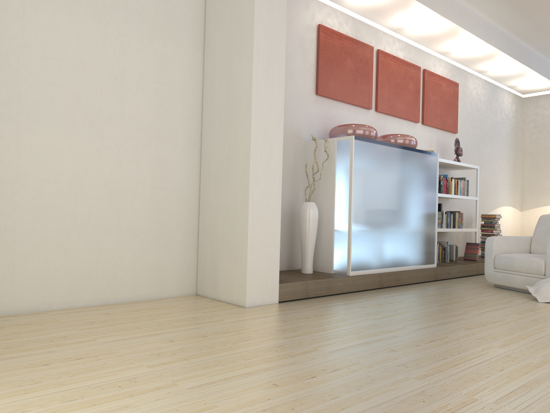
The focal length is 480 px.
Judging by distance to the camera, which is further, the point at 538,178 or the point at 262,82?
the point at 538,178

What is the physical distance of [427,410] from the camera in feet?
6.13

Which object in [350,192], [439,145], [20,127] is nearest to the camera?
[20,127]

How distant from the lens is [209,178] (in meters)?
4.24

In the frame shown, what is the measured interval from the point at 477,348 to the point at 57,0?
372 centimetres

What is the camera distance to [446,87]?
7246mm

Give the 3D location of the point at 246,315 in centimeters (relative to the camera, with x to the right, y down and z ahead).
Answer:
(-21, 80, 350)

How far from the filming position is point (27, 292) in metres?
3.39

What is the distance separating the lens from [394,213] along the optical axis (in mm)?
5224

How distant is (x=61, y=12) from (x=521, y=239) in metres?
5.24

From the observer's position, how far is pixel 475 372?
7.71 ft

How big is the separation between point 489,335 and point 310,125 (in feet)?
9.77

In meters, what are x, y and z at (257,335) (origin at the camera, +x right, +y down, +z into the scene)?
(-0.11, 0.80, 2.93)

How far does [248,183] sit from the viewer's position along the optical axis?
3.83 meters

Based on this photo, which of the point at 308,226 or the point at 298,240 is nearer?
the point at 308,226

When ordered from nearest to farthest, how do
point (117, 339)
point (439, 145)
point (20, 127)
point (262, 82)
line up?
point (117, 339)
point (20, 127)
point (262, 82)
point (439, 145)

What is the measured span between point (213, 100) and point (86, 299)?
6.46ft

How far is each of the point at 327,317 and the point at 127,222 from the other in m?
1.77

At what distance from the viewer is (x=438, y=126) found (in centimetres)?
708

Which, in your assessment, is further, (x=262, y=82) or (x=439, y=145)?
(x=439, y=145)

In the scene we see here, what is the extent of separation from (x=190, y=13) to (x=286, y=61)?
1178 millimetres

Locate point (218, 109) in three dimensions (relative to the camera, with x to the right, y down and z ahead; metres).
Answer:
(-0.50, -0.84, 4.17)

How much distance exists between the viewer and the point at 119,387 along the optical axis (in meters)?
2.01
